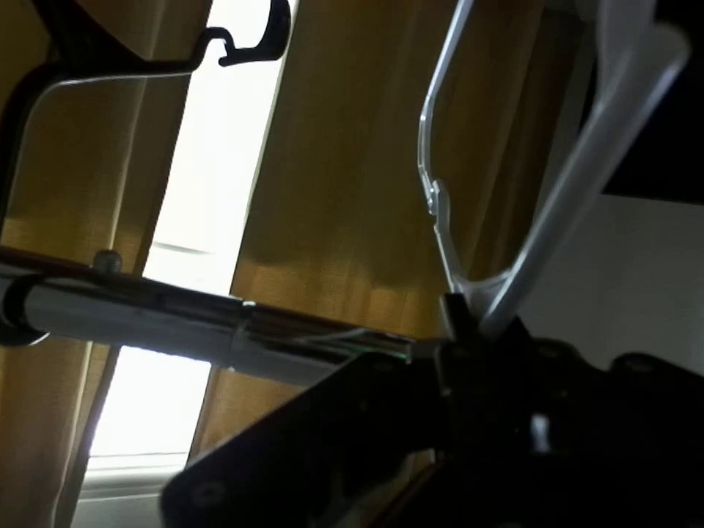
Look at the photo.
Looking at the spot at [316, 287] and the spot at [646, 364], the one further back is the spot at [316, 287].
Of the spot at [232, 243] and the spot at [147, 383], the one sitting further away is the spot at [147, 383].
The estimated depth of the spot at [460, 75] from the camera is 1.42 m.
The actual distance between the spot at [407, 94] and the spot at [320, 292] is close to 0.52 m.
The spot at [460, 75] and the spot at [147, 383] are 1.14 m apart.
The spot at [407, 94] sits 1.30 m from the camera.
